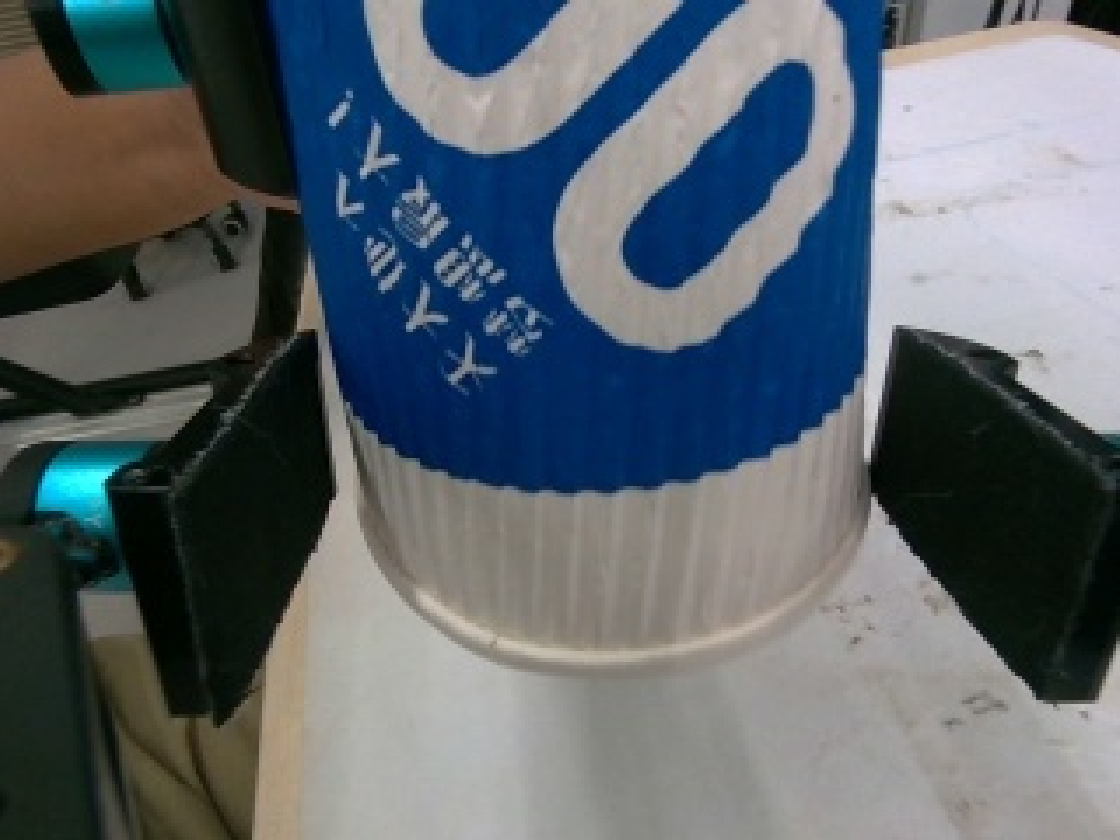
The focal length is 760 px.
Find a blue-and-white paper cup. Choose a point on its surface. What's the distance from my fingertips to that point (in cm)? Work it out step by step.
Where the fingertips would meet: at (602, 476), depth: about 11.2 cm
Blue-and-white paper cup: at (586, 162), depth: about 6.4 cm
Forward = object depth - fingertip depth = 6.4 - 11.2 = -4.8 cm
Right of the fingertips: about -0.5 cm
Down from the fingertips: about -3.0 cm
Straight-line distance = sqrt(forward^2 + right^2 + down^2) = sqrt((-4.8)^2 + (-0.5)^2 + (-3.0)^2) = 5.7 cm
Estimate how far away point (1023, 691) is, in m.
0.18
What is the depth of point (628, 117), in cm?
6.2
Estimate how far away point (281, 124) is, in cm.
7.3
